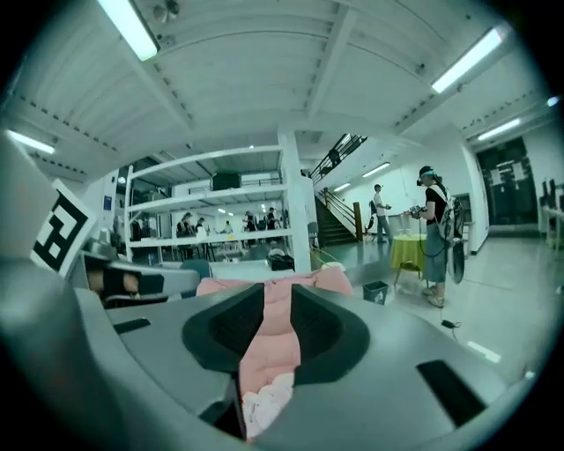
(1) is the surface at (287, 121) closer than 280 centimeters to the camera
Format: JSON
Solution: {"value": true}
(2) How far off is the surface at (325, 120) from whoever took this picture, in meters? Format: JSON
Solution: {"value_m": 1.79}
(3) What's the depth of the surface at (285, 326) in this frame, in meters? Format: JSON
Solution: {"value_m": 0.44}
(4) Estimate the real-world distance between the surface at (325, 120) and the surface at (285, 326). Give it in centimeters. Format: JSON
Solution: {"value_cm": 256}
